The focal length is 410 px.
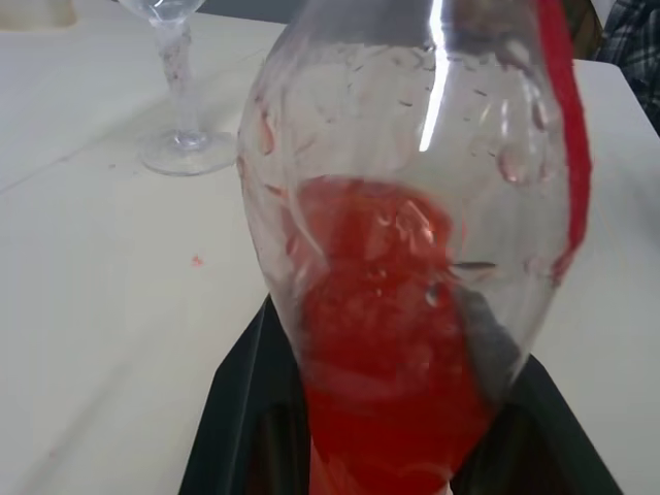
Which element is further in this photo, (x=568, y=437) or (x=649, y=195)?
(x=649, y=195)

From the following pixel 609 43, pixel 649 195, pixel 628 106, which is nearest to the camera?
pixel 649 195

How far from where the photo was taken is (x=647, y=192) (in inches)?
11.15

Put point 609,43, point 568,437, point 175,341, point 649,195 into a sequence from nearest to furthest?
point 568,437
point 175,341
point 649,195
point 609,43

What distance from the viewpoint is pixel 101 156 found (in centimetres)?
30.1

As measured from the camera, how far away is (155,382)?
6.36 inches

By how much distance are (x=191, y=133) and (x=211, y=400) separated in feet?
0.893

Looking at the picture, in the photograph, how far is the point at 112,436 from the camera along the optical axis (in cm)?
14.5

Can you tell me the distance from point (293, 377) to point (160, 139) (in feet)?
0.961

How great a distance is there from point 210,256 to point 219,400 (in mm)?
163

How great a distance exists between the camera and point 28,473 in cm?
13.5

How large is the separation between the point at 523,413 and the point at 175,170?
0.268 metres

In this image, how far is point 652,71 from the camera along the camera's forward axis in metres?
0.749

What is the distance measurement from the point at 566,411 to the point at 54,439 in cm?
16.2

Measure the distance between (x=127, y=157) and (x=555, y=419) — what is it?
0.318 metres

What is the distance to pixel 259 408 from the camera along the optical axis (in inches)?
2.31

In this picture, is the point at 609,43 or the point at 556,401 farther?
the point at 609,43

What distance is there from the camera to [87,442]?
14.3 centimetres

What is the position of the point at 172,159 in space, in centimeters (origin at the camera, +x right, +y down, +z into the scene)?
(-11.0, -6.5, 28.8)

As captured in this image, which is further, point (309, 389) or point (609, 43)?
point (609, 43)

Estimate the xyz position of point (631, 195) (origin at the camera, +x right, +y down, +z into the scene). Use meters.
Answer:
(0.211, -0.039, 0.279)

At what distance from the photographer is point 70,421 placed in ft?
0.486

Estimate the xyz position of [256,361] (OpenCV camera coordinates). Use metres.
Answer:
(-0.011, 0.018, 0.065)
